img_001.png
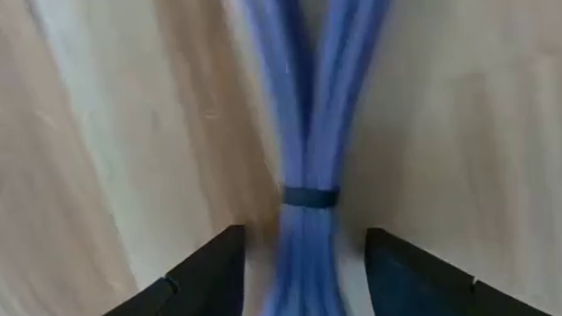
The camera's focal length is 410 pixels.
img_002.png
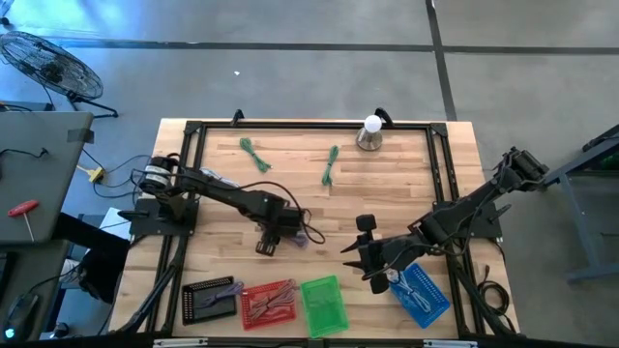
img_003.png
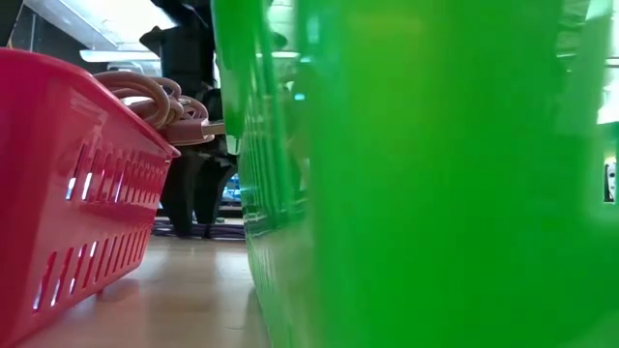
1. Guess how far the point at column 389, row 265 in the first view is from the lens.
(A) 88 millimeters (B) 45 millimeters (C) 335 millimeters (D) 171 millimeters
(A) 88 millimeters
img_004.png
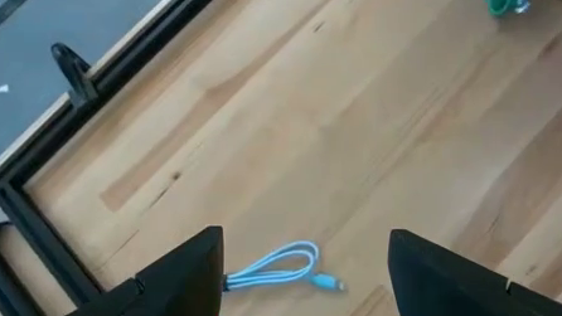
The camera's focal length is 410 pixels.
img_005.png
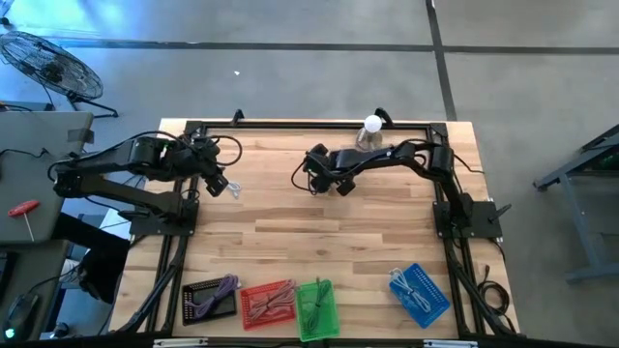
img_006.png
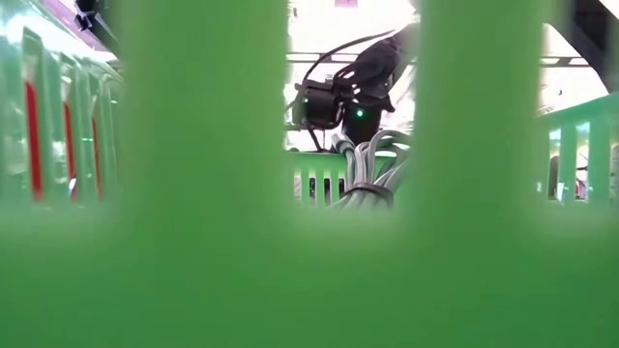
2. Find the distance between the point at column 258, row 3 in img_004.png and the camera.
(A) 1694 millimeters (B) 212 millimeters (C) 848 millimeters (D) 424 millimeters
(D) 424 millimeters
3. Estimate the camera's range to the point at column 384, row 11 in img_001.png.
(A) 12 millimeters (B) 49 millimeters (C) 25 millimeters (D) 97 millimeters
(D) 97 millimeters
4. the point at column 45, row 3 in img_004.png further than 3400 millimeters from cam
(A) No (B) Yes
(A) No
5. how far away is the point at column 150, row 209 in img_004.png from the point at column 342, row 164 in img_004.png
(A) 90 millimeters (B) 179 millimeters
(B) 179 millimeters
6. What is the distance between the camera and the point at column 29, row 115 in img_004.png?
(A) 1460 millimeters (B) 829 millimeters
(A) 1460 millimeters
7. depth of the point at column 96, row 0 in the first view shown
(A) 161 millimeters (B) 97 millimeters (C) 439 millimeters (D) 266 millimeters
(B) 97 millimeters
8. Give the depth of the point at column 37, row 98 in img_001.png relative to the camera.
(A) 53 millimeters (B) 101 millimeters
(B) 101 millimeters
